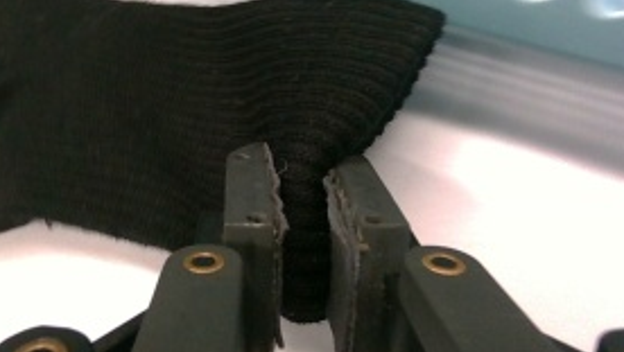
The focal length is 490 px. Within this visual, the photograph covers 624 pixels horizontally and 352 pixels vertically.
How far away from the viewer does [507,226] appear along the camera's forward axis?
0.369ft

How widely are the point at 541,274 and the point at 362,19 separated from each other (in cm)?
6.5

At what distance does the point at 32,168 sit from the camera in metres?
0.115

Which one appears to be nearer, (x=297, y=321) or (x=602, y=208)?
(x=297, y=321)

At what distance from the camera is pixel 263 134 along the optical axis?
102 millimetres

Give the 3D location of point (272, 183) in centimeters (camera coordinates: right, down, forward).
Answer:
(-0.7, 0.1, 8.7)

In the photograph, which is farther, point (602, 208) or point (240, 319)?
point (602, 208)

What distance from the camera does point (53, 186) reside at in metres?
0.109

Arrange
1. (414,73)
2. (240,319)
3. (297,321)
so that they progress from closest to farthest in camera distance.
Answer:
(240,319), (297,321), (414,73)

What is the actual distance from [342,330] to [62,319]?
72 millimetres

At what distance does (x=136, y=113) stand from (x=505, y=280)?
9.2cm

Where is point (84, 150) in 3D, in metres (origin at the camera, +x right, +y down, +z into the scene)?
(-0.056, -0.006, 0.114)

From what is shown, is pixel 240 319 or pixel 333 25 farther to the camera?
pixel 333 25

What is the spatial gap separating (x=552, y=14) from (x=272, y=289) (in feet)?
0.296

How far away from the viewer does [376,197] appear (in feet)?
0.272

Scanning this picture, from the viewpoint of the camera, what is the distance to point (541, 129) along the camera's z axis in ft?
0.401

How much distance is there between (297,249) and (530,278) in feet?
0.165

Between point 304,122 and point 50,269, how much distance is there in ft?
0.249

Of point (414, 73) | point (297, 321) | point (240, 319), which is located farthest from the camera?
point (414, 73)

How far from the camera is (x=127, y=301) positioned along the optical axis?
10.9cm

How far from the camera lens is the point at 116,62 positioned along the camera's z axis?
5.15 inches

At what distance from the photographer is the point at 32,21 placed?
15.2 centimetres

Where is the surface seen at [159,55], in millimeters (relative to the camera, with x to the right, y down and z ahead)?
(-42, -33, 128)
